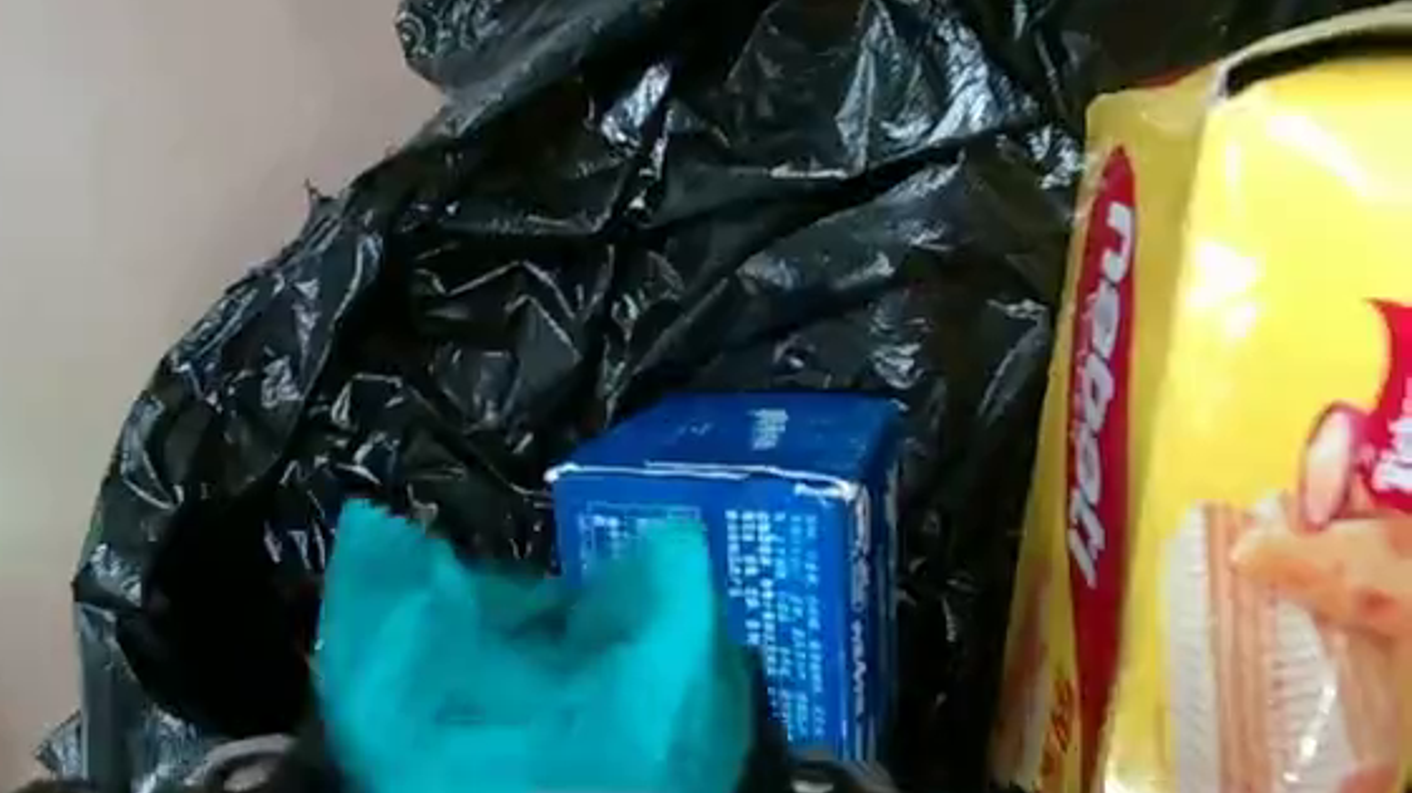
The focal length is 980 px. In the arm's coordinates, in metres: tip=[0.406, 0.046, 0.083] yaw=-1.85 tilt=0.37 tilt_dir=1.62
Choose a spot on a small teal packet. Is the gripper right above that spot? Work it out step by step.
Small teal packet: at (519, 726)
Spot straight below the gripper: (559, 688)
Offset right in the picture ≈ 0.011 m, after correcting for the viewing angle (in raw pixels, the point is left of the landing spot)
Offset up in the picture ≈ 0.018 m, after correcting for the viewing angle (in raw pixels, the point is below the landing spot)
Picture right, in the arm's axes = (cos(yaw), sin(yaw)) = (cos(-1.85), sin(-1.85)) = (-0.276, -0.961)
Picture up, in the arm's axes = (-sin(yaw), cos(yaw)) = (0.961, -0.276)
Move = offset right × picture right + offset up × picture up = 0.011 × (-0.276, -0.961) + 0.018 × (0.961, -0.276) = (0.014, -0.016) m
New position = tip + move = (0.406, 0.046) + (0.014, -0.016) = (0.420, 0.030) m
Length of the move = √(0.014² + (-0.016)²) = 0.021 m
Lined up (within 0.02 m)? 0.021 ≥ 0.02, so no
